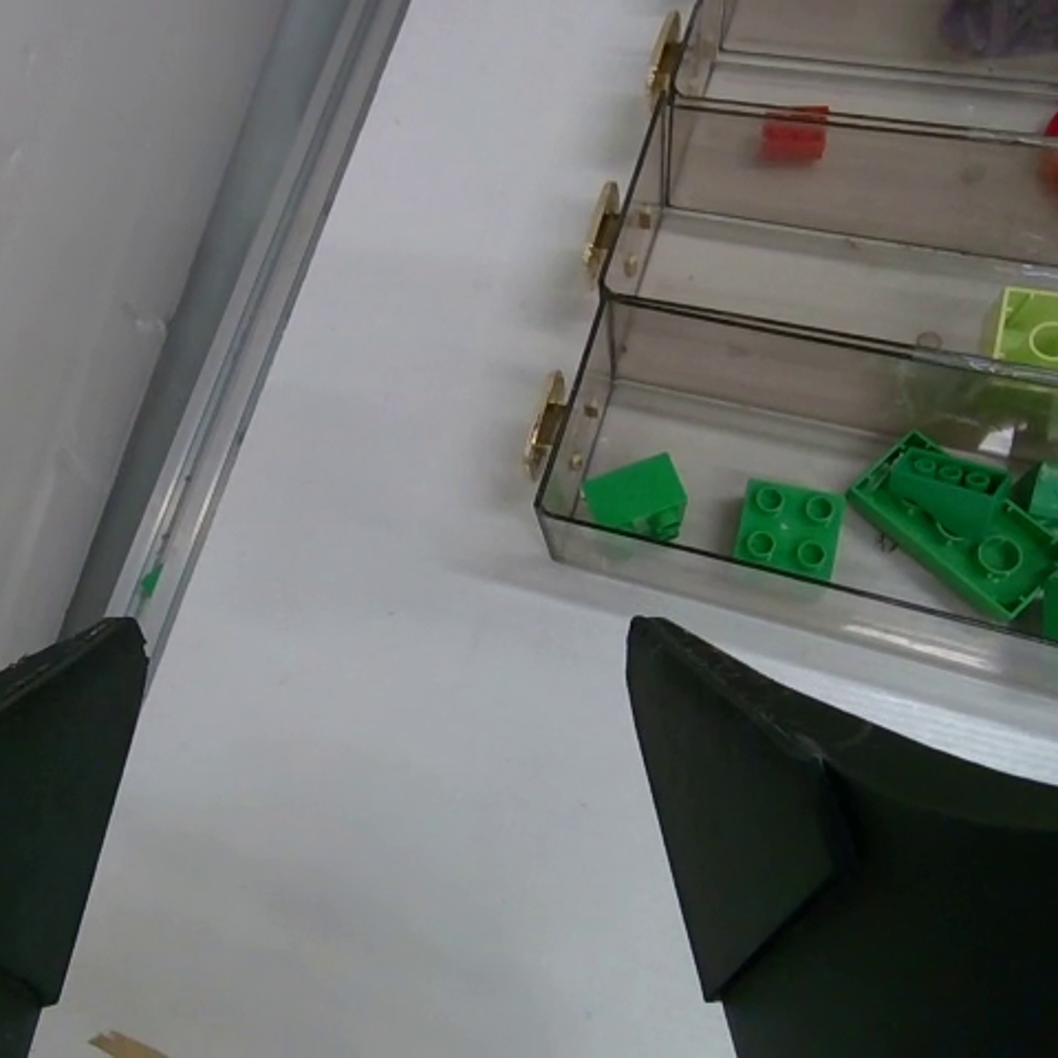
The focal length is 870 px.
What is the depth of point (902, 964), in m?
0.066
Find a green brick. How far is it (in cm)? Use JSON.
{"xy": [790, 527], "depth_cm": 29.1}
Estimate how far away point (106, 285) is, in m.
0.407
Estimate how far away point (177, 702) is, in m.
0.343
